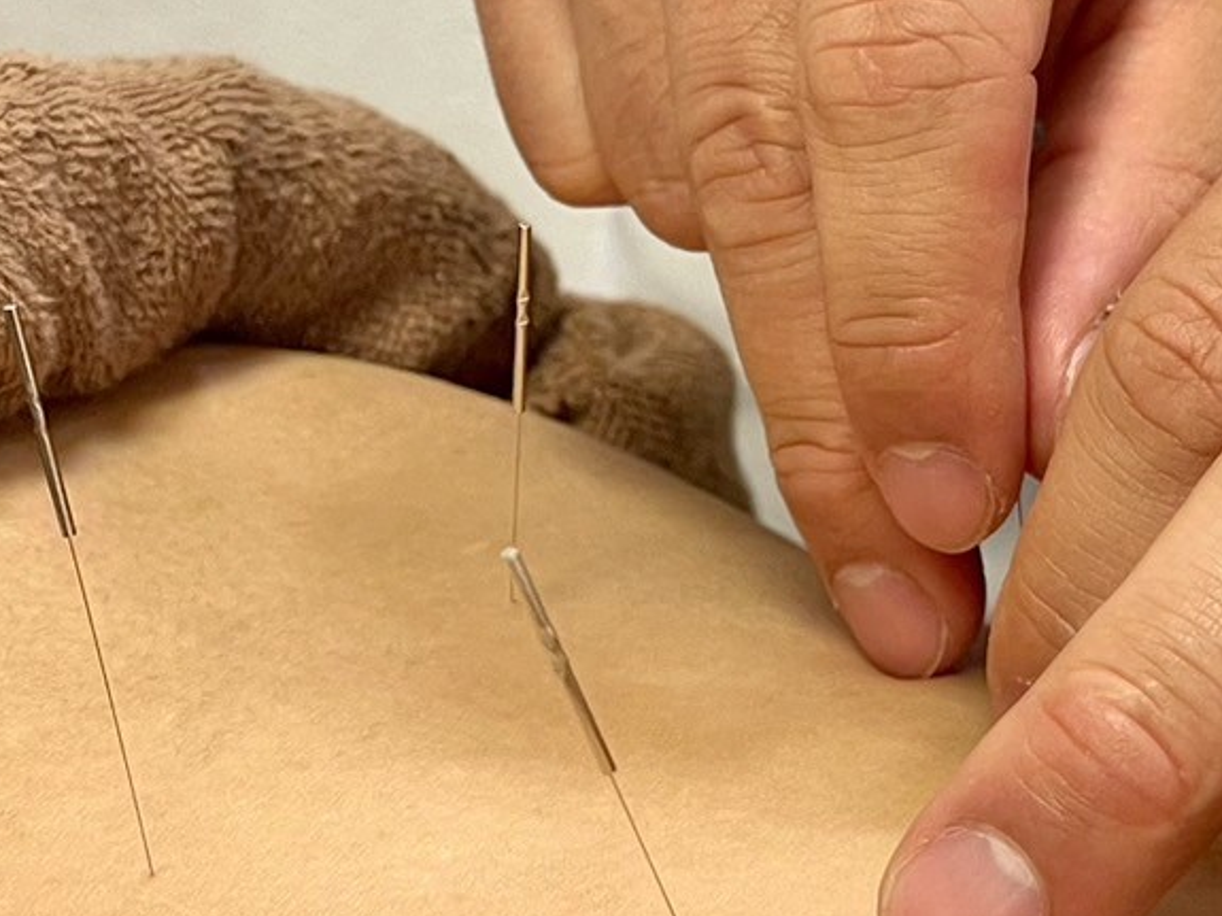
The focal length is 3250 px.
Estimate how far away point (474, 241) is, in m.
0.39
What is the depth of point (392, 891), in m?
0.28
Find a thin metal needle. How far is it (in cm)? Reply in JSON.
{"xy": [77, 577], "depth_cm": 30.9}
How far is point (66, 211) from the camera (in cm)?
32.1
